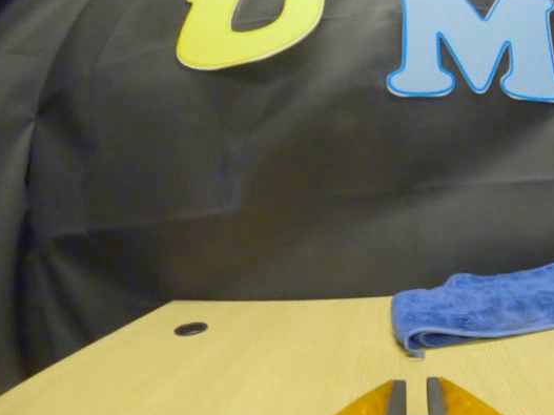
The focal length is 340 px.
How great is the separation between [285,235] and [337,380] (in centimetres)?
32.8

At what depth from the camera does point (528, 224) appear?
0.46 metres

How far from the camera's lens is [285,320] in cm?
50.8

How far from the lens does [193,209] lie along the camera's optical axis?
63.6cm

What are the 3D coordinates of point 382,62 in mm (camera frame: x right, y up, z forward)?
(154, 287, 518)

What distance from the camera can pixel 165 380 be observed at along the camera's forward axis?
350 mm

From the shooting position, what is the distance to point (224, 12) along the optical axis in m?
0.60

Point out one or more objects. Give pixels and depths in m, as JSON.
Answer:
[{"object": "folded blue towel", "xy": [510, 299], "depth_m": 0.337}, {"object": "wooden table", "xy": [178, 399], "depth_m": 0.304}]

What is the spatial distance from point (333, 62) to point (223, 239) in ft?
1.32

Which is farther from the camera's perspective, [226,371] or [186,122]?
[186,122]

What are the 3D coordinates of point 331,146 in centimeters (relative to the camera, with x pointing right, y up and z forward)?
(8.6, 11.5, 55.3)

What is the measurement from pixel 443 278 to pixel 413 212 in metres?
0.14

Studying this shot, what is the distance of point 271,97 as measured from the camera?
1.887 feet

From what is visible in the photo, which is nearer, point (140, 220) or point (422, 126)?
point (422, 126)

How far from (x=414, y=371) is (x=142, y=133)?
66.4 cm

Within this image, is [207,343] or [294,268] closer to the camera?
[207,343]

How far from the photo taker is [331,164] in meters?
0.56

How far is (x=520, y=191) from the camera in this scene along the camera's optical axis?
0.46 metres
